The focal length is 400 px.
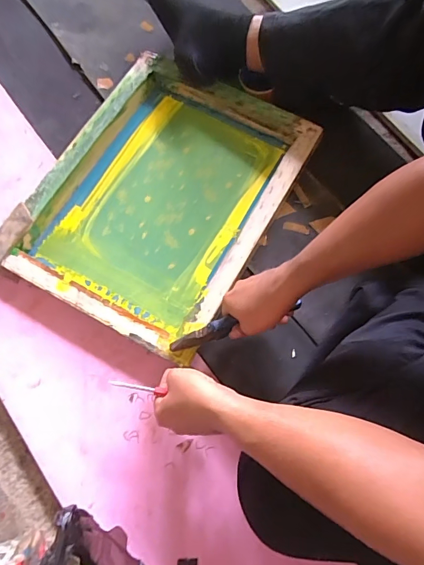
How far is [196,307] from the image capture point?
61.1 centimetres

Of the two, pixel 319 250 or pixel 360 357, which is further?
pixel 360 357

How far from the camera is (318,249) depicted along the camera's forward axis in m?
0.45

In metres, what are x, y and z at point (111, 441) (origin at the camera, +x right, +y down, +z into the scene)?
(-0.142, 0.230, 0.596)

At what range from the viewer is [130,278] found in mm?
676

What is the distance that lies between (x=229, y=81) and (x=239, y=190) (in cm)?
20.3

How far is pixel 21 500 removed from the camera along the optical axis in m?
0.60

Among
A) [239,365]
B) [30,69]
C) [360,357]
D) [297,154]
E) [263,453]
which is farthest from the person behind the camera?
[30,69]

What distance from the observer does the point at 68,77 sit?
2.617ft

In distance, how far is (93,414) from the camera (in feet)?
2.01

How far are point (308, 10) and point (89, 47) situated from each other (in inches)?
17.89

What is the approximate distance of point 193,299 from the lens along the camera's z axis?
649 millimetres

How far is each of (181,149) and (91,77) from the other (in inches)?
9.45

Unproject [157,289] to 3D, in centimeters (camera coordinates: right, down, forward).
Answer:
(-8.5, 1.2, 66.2)

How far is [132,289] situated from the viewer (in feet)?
2.19

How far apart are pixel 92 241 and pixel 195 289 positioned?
7.77 inches

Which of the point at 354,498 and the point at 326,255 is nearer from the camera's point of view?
the point at 354,498

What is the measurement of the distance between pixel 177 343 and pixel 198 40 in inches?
20.12

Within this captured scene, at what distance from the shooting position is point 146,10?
81.0cm

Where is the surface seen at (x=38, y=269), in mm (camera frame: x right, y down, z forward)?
(-263, -21, 651)

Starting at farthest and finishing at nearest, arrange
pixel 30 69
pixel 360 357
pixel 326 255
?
pixel 30 69
pixel 360 357
pixel 326 255

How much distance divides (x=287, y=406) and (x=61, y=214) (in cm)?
52.2

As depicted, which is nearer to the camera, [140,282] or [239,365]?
[239,365]
